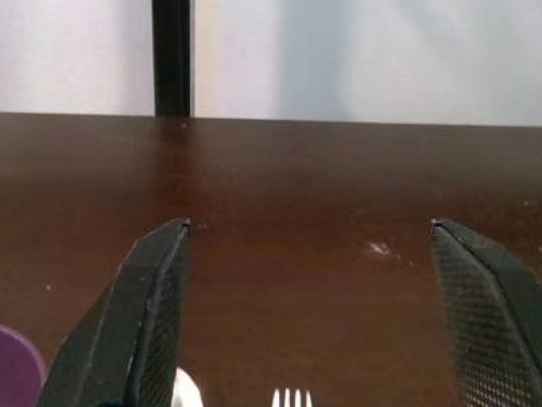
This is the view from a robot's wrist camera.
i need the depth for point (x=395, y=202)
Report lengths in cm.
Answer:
about 47.4cm
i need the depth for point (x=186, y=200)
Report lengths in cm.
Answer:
about 46.1cm
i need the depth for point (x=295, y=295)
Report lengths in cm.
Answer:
about 35.3cm
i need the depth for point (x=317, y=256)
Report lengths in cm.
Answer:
about 39.4cm
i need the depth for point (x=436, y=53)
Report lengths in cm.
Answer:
about 86.3cm
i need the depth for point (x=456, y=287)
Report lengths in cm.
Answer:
about 10.2cm
